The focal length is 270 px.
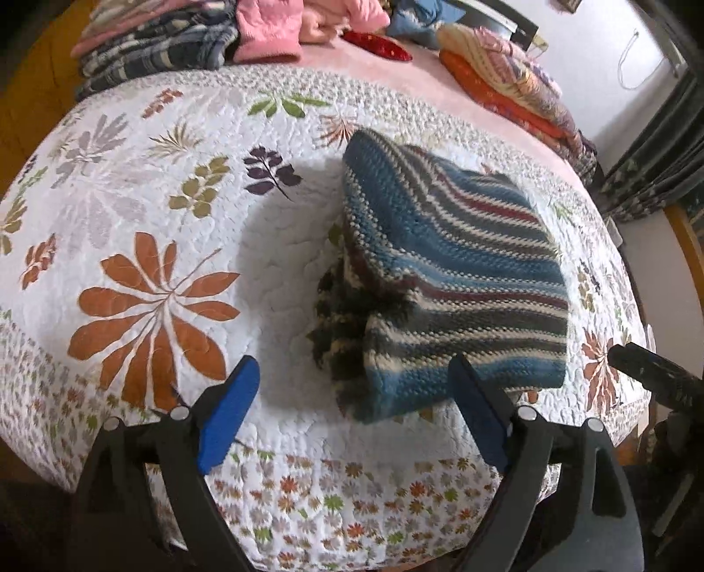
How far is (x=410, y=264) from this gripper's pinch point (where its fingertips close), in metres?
0.063

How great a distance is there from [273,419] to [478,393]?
0.468 feet

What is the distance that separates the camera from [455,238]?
19.7 centimetres

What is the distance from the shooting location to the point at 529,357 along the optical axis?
7.24 inches

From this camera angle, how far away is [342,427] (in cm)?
18.0

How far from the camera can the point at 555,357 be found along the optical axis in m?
0.191

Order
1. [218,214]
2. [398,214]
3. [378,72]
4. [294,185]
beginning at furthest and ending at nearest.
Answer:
[378,72] → [294,185] → [218,214] → [398,214]

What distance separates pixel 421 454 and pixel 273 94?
0.511 meters

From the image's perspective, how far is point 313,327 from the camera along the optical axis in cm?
20.3

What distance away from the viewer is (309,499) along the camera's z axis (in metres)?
0.147

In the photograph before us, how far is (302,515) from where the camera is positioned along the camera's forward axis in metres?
0.138

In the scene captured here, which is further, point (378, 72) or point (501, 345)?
point (378, 72)

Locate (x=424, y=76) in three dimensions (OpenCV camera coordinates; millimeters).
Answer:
(217, -653, 620)

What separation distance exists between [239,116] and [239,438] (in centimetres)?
38.6

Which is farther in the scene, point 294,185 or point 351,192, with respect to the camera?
point 294,185

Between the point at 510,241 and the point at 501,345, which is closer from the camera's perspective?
the point at 501,345

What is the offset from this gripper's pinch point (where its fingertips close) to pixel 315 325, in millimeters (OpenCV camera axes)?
(-29, -7, 73)

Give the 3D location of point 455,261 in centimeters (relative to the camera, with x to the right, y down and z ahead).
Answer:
(7.6, -2.1, 19.2)

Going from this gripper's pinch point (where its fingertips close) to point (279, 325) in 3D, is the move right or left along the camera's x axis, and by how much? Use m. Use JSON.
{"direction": "left", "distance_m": 0.056}

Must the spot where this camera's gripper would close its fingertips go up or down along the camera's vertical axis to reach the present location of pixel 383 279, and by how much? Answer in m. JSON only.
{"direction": "up", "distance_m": 0.040}

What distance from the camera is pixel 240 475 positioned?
0.143m

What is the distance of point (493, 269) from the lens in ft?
0.659

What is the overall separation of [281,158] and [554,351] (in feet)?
1.142

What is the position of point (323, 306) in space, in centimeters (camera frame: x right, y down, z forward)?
(-2.3, 1.3, 20.7)

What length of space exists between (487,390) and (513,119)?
972 mm

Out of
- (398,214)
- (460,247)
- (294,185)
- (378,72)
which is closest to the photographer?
(398,214)

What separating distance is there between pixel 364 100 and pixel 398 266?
40.9cm
